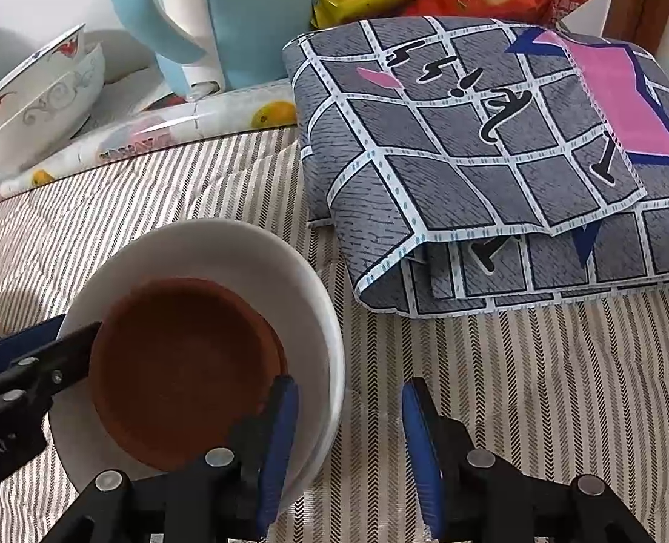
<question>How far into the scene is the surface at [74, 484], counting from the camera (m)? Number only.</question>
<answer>0.09</answer>
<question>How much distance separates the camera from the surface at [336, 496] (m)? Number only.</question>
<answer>0.14</answer>
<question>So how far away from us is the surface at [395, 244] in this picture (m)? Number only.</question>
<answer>0.12</answer>
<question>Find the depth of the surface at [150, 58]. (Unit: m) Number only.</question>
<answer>0.37</answer>
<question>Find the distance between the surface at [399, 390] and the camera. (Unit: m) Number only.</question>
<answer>0.15</answer>
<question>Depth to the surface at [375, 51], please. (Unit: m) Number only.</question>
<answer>0.19</answer>
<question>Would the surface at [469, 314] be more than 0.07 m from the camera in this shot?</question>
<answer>Yes</answer>
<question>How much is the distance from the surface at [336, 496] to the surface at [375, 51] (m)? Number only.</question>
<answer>0.23</answer>
